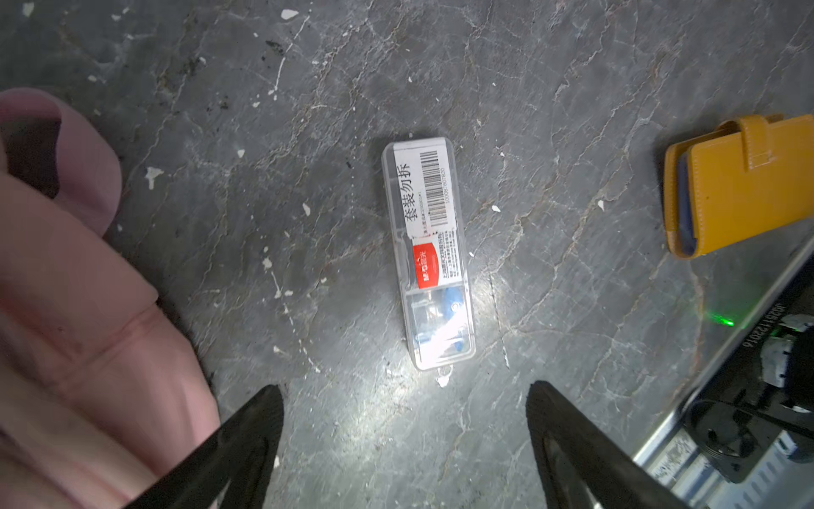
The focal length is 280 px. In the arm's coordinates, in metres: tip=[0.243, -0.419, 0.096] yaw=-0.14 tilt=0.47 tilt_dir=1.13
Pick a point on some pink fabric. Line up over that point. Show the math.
Pink fabric: pixel (91, 343)
Going straight down, the gripper lands at: (383, 326)
Offset right in the picture ≈ -0.120 m
Offset up in the picture ≈ 0.013 m (as if seen from straight overhead; perspective puts the point's pixel below the landing spot)
Picture right, in the arm's axes = (cos(yaw), sin(yaw)) = (cos(-0.14), sin(-0.14)) = (0.990, -0.140)
Picture up, in the arm's axes = (-sin(yaw), cos(yaw)) = (0.140, 0.990)
Move = offset right × picture right + offset up × picture up = -0.120 × (0.990, -0.140) + 0.013 × (0.140, 0.990) = (-0.117, 0.030) m
Target = tip + move = (0.243, -0.419) + (-0.117, 0.030) = (0.126, -0.389) m
Length of the move = √((-0.117)² + 0.030²) = 0.121 m
Lined up before moving (within 0.02 m)? 0.121 ≥ 0.02, so no
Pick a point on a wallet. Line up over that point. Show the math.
Wallet: pixel (739, 174)
Going straight down, the gripper lands at: (383, 326)
Offset right in the picture ≈ 0.239 m
Offset up in the picture ≈ 0.091 m
Picture right, in the arm's axes = (cos(yaw), sin(yaw)) = (cos(-0.14), sin(-0.14)) = (0.990, -0.140)
Picture up, in the arm's axes = (-sin(yaw), cos(yaw)) = (0.140, 0.990)
Move = offset right × picture right + offset up × picture up = 0.239 × (0.990, -0.140) + 0.091 × (0.140, 0.990) = (0.249, 0.057) m
Target = tip + move = (0.243, -0.419) + (0.249, 0.057) = (0.492, -0.362) m
Length of the move = √(0.249² + 0.057²) = 0.255 m
Lined up before moving (within 0.02 m)? 0.255 ≥ 0.02, so no
